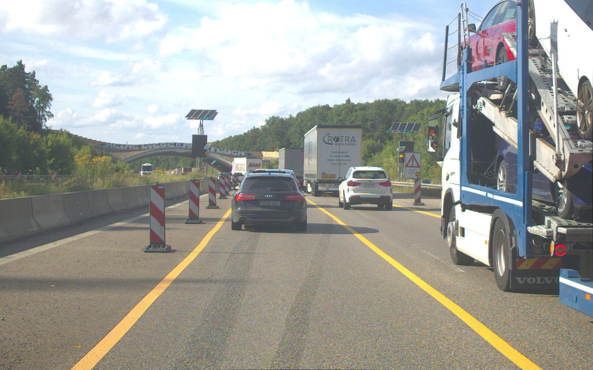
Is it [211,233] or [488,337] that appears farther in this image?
[211,233]

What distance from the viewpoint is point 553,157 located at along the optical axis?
1193 cm

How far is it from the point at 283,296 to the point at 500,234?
10.8 ft

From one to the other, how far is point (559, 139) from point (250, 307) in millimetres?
3990

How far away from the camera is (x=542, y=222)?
39.3 ft

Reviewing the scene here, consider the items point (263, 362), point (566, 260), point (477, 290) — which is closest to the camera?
point (263, 362)

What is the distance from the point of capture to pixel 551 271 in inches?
493

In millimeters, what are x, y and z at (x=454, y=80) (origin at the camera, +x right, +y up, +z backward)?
(2652, 1667, -17514)

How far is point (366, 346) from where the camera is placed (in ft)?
29.9

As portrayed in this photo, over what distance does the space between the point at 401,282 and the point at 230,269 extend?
2790 mm

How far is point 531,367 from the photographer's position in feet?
27.0

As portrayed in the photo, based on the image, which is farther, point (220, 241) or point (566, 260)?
point (220, 241)

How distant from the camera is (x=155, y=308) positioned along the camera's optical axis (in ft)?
37.3

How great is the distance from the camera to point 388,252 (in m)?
19.6

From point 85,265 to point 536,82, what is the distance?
738 cm

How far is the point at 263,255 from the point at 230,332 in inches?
343

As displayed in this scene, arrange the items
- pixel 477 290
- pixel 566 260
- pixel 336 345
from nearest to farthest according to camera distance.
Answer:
pixel 336 345 → pixel 566 260 → pixel 477 290

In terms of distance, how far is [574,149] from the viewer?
39.6 ft

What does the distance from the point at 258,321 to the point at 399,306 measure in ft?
6.55

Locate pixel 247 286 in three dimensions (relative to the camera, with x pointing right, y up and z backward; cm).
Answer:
(-60, -134, -1357)

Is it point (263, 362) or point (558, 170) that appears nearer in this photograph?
point (263, 362)

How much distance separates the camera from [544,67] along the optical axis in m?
11.8

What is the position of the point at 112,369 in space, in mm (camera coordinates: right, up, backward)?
(-1349, -1392, -7864)
